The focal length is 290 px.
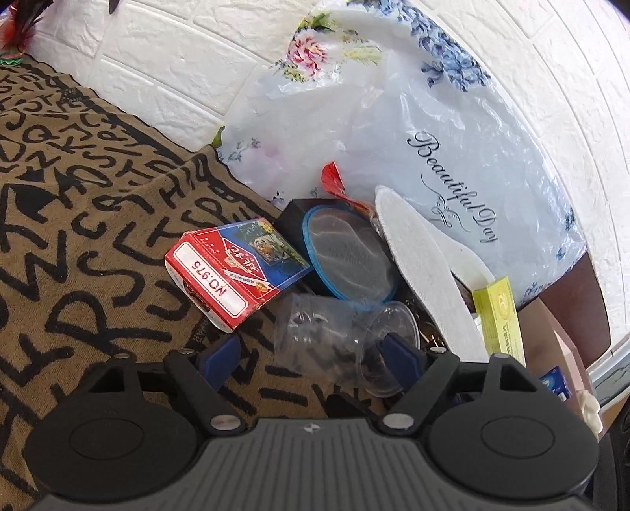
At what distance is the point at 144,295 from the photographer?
143 mm

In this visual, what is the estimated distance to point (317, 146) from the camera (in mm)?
276

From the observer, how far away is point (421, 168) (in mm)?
275

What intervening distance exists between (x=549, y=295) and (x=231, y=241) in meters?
0.476

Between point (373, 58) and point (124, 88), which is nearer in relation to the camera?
point (373, 58)

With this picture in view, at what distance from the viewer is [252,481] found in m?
0.042

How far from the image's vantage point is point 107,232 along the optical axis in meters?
0.148

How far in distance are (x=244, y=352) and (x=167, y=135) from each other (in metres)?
0.261

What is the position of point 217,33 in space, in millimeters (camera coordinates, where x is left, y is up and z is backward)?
(92, 232, -212)

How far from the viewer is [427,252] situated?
24.0 centimetres

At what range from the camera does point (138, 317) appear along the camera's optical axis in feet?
0.437

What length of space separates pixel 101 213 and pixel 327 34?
0.237 meters

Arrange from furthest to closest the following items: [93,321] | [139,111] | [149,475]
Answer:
[139,111]
[93,321]
[149,475]

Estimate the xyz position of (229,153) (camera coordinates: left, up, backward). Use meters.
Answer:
(0.088, 0.122, -0.291)

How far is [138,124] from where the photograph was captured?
24.4cm

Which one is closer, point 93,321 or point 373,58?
point 93,321

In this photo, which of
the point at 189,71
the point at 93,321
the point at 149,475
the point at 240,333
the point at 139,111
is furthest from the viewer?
the point at 139,111

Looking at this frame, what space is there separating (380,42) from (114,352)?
0.306 m

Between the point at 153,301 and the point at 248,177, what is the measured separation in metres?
0.200

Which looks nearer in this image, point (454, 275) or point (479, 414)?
point (479, 414)

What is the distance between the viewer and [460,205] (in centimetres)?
29.1

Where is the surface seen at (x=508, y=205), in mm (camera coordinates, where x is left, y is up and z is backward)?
(-231, 71, -281)

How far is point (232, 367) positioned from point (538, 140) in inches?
15.49
